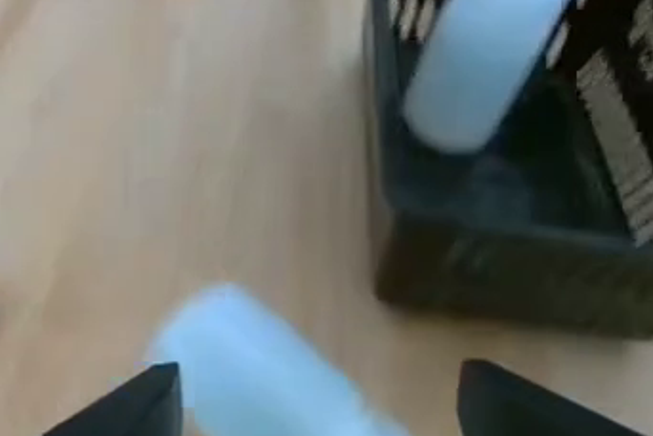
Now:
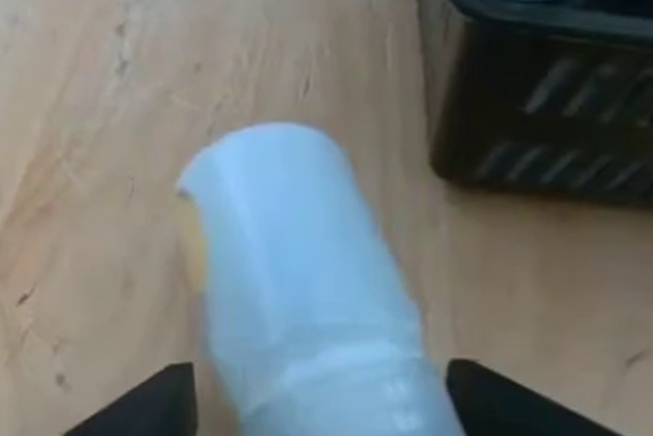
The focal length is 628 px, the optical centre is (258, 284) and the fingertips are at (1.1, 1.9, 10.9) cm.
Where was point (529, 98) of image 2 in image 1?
[443, 259]
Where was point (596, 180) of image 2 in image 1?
[496, 308]
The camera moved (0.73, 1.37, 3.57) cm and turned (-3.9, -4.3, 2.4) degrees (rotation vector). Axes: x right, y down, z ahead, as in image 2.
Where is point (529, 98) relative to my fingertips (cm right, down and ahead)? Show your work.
Same point in image 1: (443, 259)
Lens distortion: small
Corrected for the turn = (443, 259) rotated by (3.9, 4.3, -2.4) degrees = (495, 206)
Disparity in y = 206 - 98 = 108 px
Pixels from centre = 206 - 284 = -78 px
Depth = (focal length × move down - pixels from centre × move ahead) / disparity = (628 × 1.37 - (-78) × 3.57) / 108 = (860.36 - (-278.46)) / 108 = 1138.82 / 108 = 10.5 cm
Right of the camera = (x - centre x) × depth / focal length = (529 - 258) × 10.5 / 628 = 4.5 cm
Down from the camera = (y - centre y) × depth / focal length = (98 - 284) × 10.5 / 628 = -3.1 cm
Offset = (right, down, depth) - fingertips = (4.5, -3.1, 10.5) - (1.1, 1.9, 10.9) = (3.4, -5.0, -0.4) cm
Would closing now pinch that exact spot? no
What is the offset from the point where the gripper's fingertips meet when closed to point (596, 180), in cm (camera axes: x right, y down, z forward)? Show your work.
Same point in image 1: (496, 308)
Lens distortion: small
Corrected for the turn = (496, 308) rotated by (3.9, 4.3, -2.4) degrees = (552, 254)
Disparity in y = 254 - 180 = 74 px
Pixels from centre = 254 - 284 = -30 px
Depth = (focal length × move down - pixels from centre × move ahead) / disparity = (628 × 1.37 - (-30) × 3.57) / 74 = (860.36 - (-107.1)) / 74 = 967.46 / 74 = 13.1 cm
Right of the camera = (x - centre x) × depth / focal length = (596 - 258) × 13.1 / 628 = 7.1 cm
Down from the camera = (y - centre y) × depth / focal length = (180 - 284) × 13.1 / 628 = -2.2 cm
Offset = (right, down, depth) - fingertips = (7.1, -2.2, 13.1) - (1.1, 1.9, 10.9) = (6.0, -4.1, 2.2) cm
Would closing now pinch that exact spot? no
